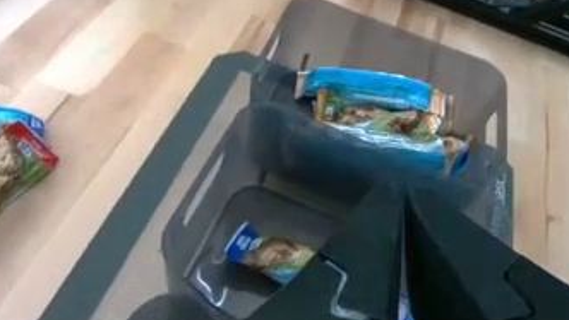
Query: quick check: the surface at [86, 36] or the surface at [432, 2] closer to cam? Answer in a sentence.
Result: When the surface at [86, 36] and the surface at [432, 2] are compared by distance to the camera, the closer is the surface at [86, 36].
Query: Which is further into the scene, the surface at [273, 11] or the surface at [199, 132]? Answer in a sentence.
Result: Between the surface at [273, 11] and the surface at [199, 132], the one lying at greater depth is the surface at [273, 11].
Query: what depth is the surface at [237, 65] at
Round it. Answer in a sentence.
Result: From the viewpoint of this photo, the surface at [237, 65] is 20 inches away.
